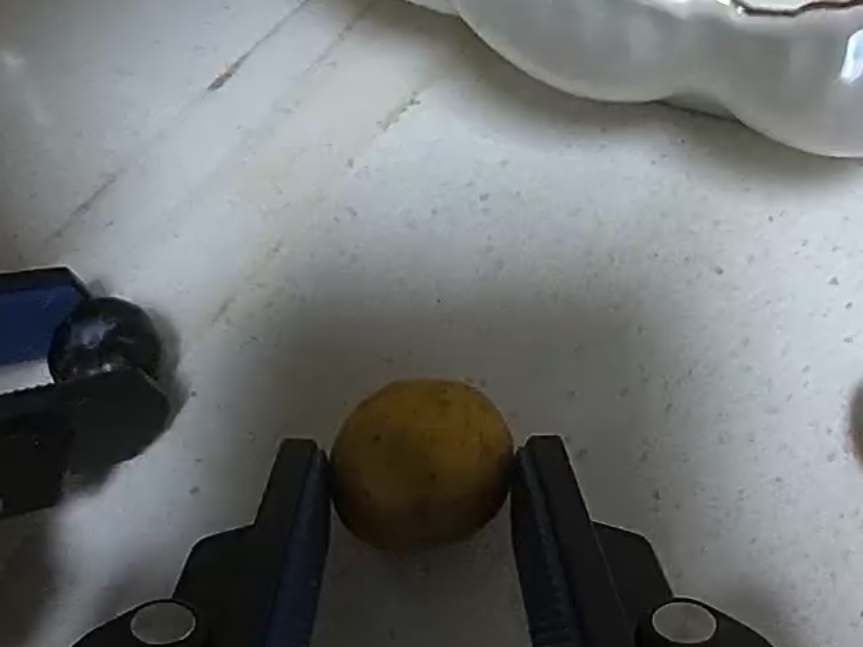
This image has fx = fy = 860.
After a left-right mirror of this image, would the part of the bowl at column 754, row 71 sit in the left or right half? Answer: Left
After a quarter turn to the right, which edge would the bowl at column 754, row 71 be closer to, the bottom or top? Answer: Bottom
